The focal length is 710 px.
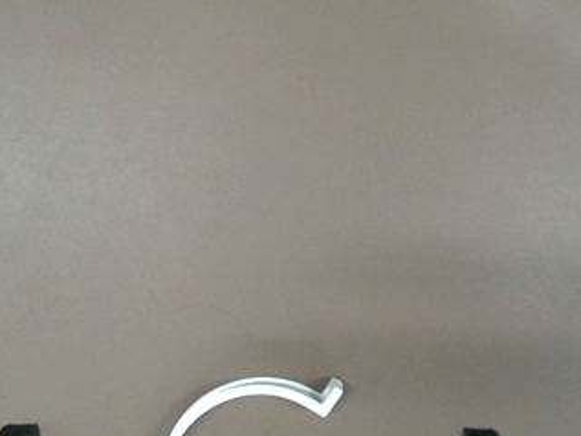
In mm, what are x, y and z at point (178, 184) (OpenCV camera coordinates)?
(-89, -27, 568)

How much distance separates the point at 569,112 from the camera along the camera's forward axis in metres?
0.581

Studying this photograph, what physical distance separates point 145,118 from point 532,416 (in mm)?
395

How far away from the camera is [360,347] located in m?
0.573

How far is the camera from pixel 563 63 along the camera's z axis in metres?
0.581

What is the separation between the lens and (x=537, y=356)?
0.580 meters

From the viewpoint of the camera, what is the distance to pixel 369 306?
1.883 ft

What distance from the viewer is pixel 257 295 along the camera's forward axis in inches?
22.46

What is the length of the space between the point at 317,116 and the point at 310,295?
145mm

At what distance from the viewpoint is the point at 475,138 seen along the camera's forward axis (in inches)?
22.76

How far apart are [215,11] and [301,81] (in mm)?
89

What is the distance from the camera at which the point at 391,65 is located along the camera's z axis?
0.576 meters

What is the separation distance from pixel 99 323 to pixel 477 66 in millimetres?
368

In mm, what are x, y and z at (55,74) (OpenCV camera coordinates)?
(-187, -115, 564)

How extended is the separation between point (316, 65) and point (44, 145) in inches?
8.90

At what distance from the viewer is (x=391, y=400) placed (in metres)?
0.574

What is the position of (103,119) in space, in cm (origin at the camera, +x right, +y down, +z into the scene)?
(-14.9, -7.9, 56.6)

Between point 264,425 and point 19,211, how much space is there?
259mm
